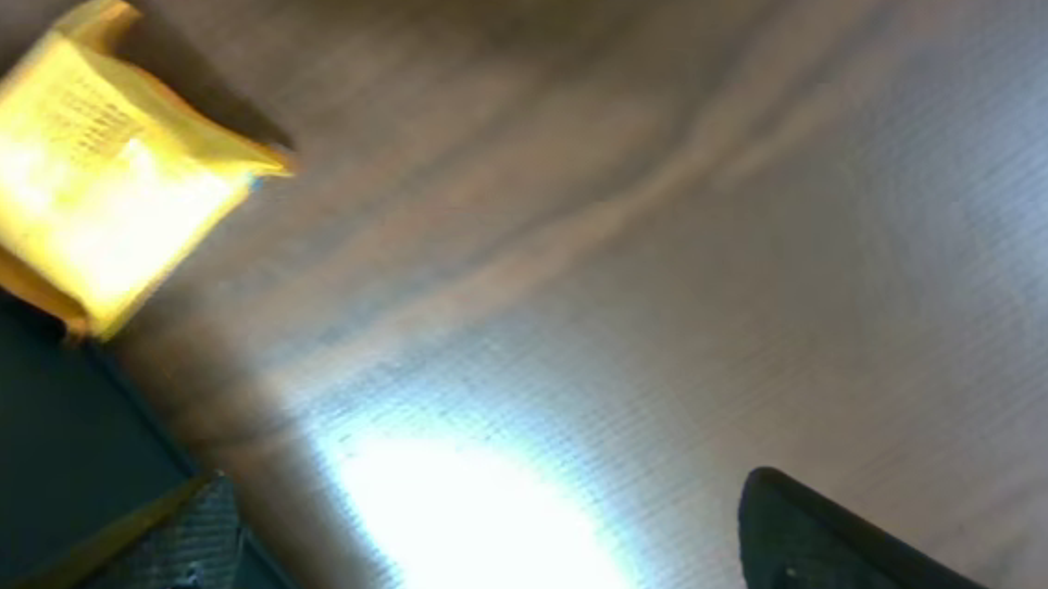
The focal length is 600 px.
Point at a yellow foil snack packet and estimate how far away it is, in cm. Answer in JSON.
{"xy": [84, 167], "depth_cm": 14.0}
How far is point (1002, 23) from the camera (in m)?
0.177
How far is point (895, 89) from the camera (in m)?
0.179
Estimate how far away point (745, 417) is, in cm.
20.2
